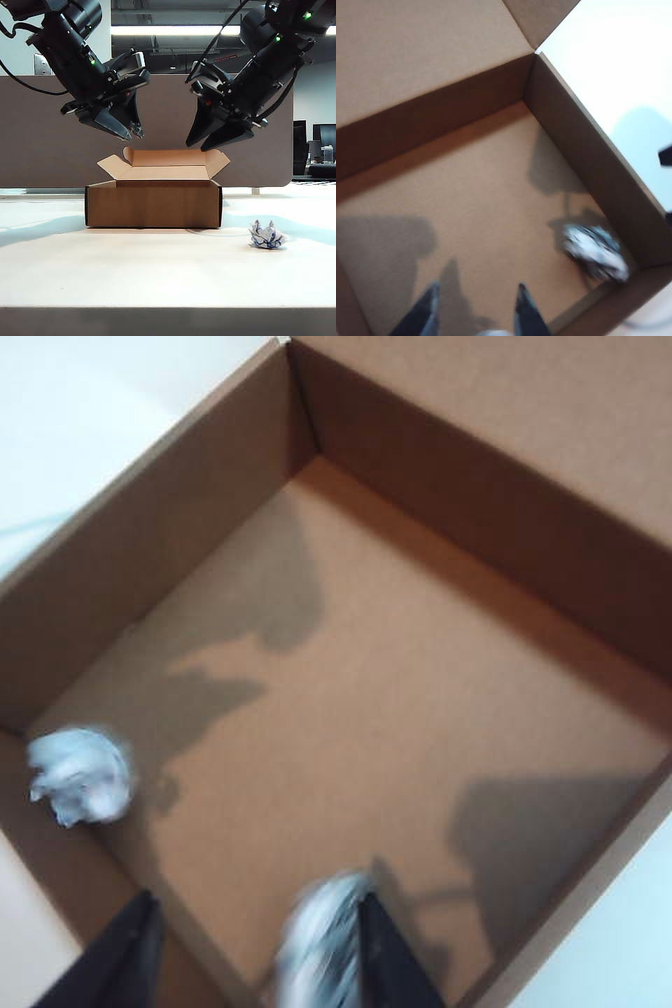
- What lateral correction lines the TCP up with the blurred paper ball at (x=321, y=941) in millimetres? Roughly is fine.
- right 8 mm
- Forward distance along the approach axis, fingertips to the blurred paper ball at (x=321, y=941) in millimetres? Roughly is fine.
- 57 mm
